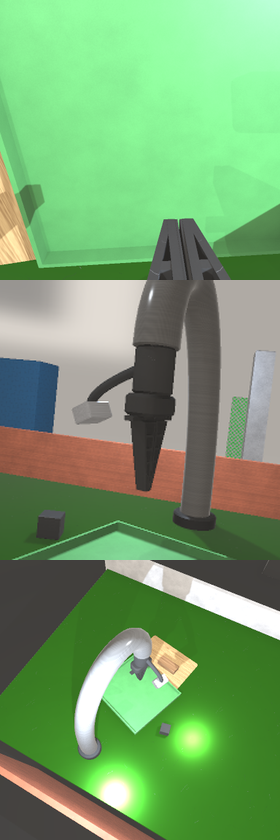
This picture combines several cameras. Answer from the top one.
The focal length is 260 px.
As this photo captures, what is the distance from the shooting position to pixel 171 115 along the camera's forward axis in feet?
0.708

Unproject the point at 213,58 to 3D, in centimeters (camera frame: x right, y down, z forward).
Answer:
(5.5, -6.1, 19.5)

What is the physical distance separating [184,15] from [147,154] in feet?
0.374

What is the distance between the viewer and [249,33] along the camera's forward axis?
0.614ft

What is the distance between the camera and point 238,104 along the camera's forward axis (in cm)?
21.1

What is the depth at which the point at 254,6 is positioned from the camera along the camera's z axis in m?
0.179

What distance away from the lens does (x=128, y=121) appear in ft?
0.716

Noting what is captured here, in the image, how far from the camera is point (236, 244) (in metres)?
0.276

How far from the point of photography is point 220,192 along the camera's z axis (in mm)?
252

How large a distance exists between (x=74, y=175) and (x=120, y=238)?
0.291ft

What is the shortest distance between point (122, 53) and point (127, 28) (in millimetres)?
17

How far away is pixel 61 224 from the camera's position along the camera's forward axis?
26.8 cm

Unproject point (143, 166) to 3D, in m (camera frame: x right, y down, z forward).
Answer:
(0.004, 0.023, 0.238)

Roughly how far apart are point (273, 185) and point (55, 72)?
0.717 ft

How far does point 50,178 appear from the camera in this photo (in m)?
0.244

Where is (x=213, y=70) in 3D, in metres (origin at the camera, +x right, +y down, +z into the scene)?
(0.057, -0.053, 0.199)
